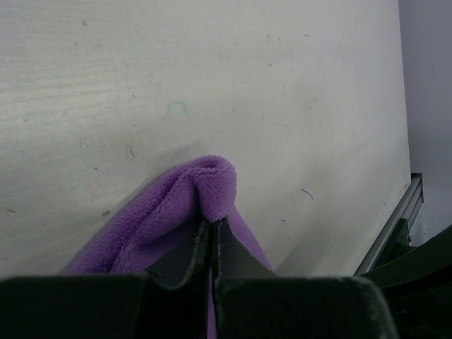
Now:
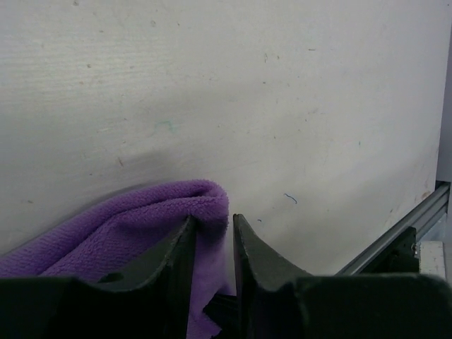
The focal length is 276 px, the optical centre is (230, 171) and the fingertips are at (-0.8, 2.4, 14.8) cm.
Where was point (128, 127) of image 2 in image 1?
[138, 107]
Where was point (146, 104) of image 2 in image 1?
[157, 79]
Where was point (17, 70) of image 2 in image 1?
out of view
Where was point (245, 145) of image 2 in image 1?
[261, 133]
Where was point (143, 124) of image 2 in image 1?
[154, 104]
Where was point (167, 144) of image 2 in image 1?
[184, 129]
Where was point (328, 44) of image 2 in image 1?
[318, 32]
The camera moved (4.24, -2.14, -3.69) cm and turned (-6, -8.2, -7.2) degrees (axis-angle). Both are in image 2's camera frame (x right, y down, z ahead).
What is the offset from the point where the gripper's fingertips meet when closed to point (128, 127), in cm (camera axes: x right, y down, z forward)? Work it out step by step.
Same point in image 1: (138, 107)
Lens distortion: small
With the camera's turn undone = (138, 107) rotated by (6, 8.2, 7.2) degrees = (188, 70)
Shift in x = 188 − 128 = 60 px
Pixels from centre = 188 − 230 = -42 px
Depth = (focal length × move right − pixels from centre × move ahead) / shift = (276 × 4.24 − (-42) × (-3.69)) / 60 = (1170.24 − 154.98) / 60 = 1015.26 / 60 = 16.9 cm
Right of the camera = (x − centre x) × depth / focal length = (128 − 230) × 16.9 / 276 = -6.2 cm
Down from the camera = (y − centre y) × depth / focal length = (127 − 171) × 16.9 / 276 = -2.7 cm
Offset = (right, down, depth) − fingertips = (-6.2, -2.7, 16.9) − (-0.8, 2.4, 14.8) = (-5.4, -5.1, 2.1) cm
If I closed now, would that point be between the fingertips? no
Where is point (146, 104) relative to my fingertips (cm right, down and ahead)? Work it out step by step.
Same point in image 1: (157, 79)
Lens distortion: small
With the camera's turn undone = (157, 79) rotated by (6, 8.2, 7.2) degrees = (210, 42)
Shift in x = 210 − 146 = 64 px
Pixels from centre = 210 − 230 = -20 px
Depth = (focal length × move right − pixels from centre × move ahead) / shift = (276 × 4.24 − (-20) × (-3.69)) / 64 = (1170.24 − 73.8) / 64 = 1096.44 / 64 = 17.1 cm
Right of the camera = (x − centre x) × depth / focal length = (146 − 230) × 17.1 / 276 = -5.2 cm
Down from the camera = (y − centre y) × depth / focal length = (104 − 171) × 17.1 / 276 = -4.2 cm
Offset = (right, down, depth) − fingertips = (-5.2, -4.2, 17.1) − (-0.8, 2.4, 14.8) = (-4.4, -6.6, 2.3) cm
If I closed now, would that point be between the fingertips? no
